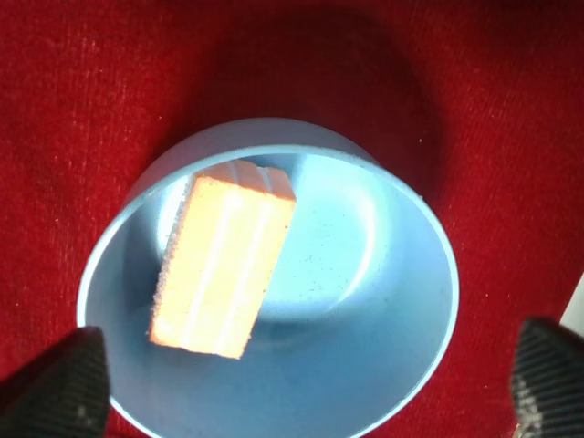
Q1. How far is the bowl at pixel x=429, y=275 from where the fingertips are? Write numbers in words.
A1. eight centimetres

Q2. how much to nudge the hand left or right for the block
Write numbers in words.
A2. three centimetres left

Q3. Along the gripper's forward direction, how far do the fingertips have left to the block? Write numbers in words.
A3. six centimetres

